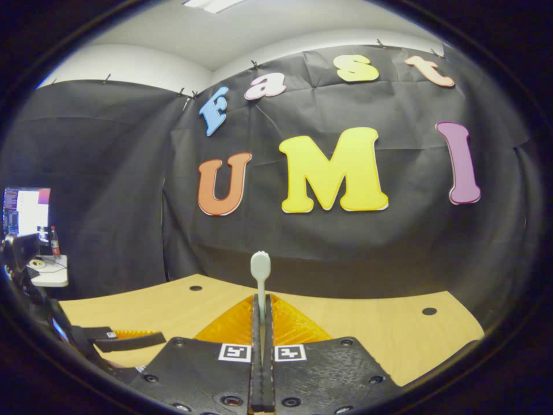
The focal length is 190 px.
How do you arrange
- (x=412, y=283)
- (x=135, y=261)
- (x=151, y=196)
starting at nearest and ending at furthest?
1. (x=412, y=283)
2. (x=135, y=261)
3. (x=151, y=196)

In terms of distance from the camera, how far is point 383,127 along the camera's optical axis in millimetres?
485

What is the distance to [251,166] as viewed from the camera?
718 mm

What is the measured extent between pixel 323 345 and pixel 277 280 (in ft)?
2.019

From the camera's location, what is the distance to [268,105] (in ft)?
2.352

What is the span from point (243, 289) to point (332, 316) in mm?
385

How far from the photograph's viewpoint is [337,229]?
1.775 ft

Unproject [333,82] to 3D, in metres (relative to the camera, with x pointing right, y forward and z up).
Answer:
(0.252, 0.595, 0.608)

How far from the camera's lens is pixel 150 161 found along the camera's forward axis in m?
0.917

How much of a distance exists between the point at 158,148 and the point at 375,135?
3.854ft

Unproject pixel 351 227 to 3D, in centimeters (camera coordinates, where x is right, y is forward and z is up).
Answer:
(22.5, 52.2, -6.8)

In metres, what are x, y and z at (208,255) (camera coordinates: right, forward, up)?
(-0.317, 0.795, -0.254)

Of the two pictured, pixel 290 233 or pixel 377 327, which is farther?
pixel 290 233

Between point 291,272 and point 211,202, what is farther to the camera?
point 211,202

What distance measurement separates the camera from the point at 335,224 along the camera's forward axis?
545 mm

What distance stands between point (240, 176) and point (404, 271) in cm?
71.8

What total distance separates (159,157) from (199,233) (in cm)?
64.3

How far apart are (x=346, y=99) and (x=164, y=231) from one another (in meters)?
1.182

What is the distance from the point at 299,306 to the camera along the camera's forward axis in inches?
21.25

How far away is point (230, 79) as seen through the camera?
87.9 centimetres

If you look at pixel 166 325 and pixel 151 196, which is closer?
pixel 166 325

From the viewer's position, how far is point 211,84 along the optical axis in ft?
3.764

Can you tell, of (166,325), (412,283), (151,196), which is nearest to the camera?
(166,325)
